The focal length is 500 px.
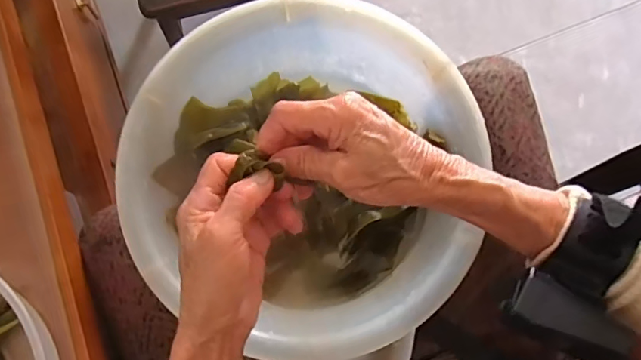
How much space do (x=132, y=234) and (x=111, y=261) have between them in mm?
33

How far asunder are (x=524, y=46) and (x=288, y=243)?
725 millimetres

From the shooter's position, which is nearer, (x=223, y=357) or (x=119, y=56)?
(x=223, y=357)

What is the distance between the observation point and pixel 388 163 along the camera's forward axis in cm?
30.2

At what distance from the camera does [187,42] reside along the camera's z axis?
44.5 cm

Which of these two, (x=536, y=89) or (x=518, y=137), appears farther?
(x=536, y=89)

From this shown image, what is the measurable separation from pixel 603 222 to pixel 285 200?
19.3cm

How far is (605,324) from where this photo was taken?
296mm

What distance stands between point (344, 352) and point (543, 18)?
0.884 metres

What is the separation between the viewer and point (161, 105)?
0.461 metres

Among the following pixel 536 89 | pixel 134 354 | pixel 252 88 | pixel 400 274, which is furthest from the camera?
pixel 536 89

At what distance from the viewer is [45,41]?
2.257ft

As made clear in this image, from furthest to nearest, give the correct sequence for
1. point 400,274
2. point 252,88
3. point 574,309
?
1. point 252,88
2. point 400,274
3. point 574,309

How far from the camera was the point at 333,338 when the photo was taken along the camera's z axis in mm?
409

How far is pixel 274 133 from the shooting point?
0.318 m

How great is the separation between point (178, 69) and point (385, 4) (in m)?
0.676

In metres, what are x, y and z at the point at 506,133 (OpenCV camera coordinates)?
(0.167, -0.042, 0.451)

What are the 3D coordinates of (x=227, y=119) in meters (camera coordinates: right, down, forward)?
(-0.100, -0.065, 0.530)

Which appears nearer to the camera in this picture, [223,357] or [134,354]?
[223,357]

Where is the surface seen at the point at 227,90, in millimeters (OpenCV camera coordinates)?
(-103, -99, 547)

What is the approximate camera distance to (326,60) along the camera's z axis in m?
0.535

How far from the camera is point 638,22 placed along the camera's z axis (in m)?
1.041

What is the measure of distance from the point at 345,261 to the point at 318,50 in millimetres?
224
